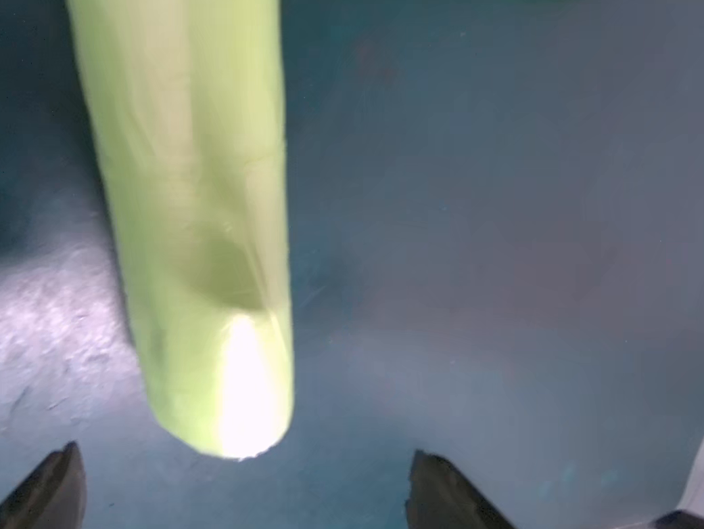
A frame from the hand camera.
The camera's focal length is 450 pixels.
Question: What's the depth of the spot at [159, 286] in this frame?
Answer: 10.9 cm.

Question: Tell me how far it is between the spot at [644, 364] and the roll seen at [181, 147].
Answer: 46.3 cm.

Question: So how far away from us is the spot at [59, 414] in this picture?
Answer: 13.8 cm.

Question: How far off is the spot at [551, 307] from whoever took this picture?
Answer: 32.1 cm.

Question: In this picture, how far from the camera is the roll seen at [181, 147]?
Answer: 9.8 cm.

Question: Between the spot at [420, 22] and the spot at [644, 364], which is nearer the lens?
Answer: The spot at [420, 22].

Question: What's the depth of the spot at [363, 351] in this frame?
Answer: 22.4 cm.

